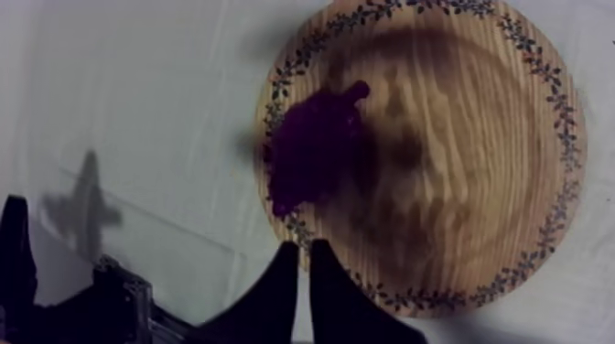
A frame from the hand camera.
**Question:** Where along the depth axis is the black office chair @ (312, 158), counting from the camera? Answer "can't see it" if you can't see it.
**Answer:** can't see it

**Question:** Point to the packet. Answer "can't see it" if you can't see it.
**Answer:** can't see it

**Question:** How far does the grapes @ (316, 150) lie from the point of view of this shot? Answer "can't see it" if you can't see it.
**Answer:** Somewhere near 11.2 in.

